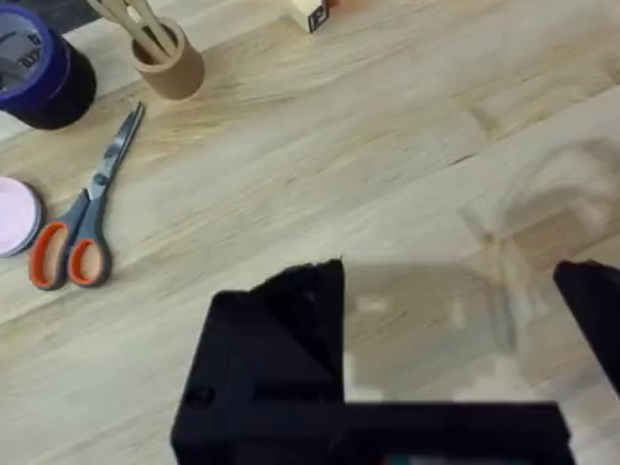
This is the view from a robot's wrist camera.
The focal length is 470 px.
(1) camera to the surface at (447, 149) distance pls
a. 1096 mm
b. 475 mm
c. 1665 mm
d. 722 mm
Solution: b. 475 mm
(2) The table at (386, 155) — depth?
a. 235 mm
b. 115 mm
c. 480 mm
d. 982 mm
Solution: c. 480 mm
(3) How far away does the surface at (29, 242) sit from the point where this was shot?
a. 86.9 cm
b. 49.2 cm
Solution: b. 49.2 cm
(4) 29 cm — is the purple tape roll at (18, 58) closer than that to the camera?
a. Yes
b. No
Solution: b. No
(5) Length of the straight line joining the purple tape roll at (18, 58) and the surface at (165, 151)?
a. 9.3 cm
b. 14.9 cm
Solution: b. 14.9 cm
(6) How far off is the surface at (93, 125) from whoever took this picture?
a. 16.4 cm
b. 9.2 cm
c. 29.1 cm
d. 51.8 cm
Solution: d. 51.8 cm
